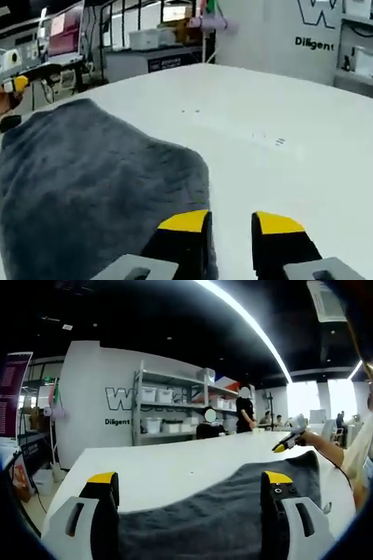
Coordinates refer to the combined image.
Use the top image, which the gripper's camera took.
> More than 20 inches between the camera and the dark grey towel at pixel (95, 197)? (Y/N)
N.
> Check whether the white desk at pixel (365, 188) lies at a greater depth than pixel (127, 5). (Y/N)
N.
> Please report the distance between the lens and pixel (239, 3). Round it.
84 inches.
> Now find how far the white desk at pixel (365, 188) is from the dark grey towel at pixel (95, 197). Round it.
14 inches.
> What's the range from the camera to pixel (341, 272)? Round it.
2 inches.
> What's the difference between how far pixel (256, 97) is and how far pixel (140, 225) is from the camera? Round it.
14 inches.
